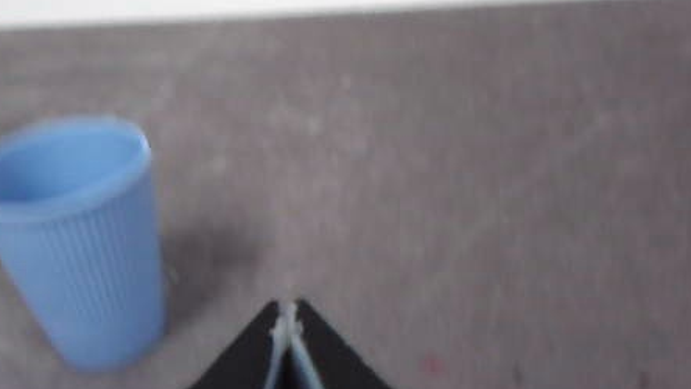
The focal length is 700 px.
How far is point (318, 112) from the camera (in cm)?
56.4
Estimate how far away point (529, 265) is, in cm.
38.4
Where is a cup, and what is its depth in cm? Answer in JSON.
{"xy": [52, 224], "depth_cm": 28.2}
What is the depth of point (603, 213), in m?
0.414
